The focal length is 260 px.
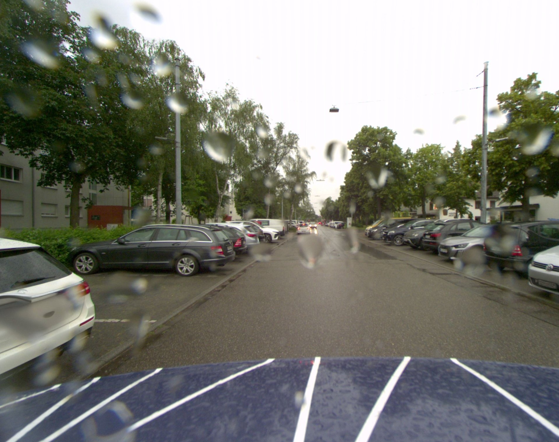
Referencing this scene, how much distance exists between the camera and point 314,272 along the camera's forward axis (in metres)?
8.68

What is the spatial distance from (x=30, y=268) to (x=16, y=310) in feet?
2.03

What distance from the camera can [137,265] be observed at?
26.3 feet

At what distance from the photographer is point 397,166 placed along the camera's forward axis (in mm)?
30323

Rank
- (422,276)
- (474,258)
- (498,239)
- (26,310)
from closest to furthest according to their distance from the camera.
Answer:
(26,310), (498,239), (422,276), (474,258)

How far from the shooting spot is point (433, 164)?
31.6 m

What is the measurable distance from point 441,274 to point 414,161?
29.0 meters

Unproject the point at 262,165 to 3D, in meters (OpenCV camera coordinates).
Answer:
(-2.15, -8.27, 40.83)

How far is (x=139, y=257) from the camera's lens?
26.2 ft

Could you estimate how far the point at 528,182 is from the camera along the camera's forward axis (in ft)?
52.1

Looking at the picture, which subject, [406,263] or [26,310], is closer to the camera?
[26,310]

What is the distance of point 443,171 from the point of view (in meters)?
25.3

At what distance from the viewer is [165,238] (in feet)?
27.3

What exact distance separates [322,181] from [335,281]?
35.9 metres

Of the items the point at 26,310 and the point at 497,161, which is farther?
the point at 497,161

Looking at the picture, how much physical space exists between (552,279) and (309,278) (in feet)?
18.2

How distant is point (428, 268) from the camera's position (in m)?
9.04

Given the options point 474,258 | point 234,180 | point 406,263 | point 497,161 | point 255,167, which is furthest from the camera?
point 255,167

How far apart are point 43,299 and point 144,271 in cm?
531

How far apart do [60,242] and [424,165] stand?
113 ft

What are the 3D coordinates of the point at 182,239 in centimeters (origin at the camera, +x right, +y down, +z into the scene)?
(-268, 52, 809)

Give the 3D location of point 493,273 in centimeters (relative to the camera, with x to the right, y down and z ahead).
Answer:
(682, 168, 745)

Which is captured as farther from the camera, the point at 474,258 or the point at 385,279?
the point at 474,258
